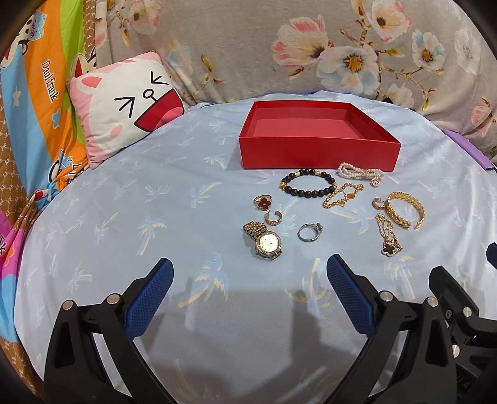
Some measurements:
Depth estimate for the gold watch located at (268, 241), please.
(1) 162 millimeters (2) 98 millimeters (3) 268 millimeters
(1)
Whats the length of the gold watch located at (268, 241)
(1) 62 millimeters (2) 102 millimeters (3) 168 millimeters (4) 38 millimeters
(4)
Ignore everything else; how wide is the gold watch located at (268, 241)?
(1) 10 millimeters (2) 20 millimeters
(2)
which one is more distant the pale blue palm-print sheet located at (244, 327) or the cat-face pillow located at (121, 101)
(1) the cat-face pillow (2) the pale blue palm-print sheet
(1)
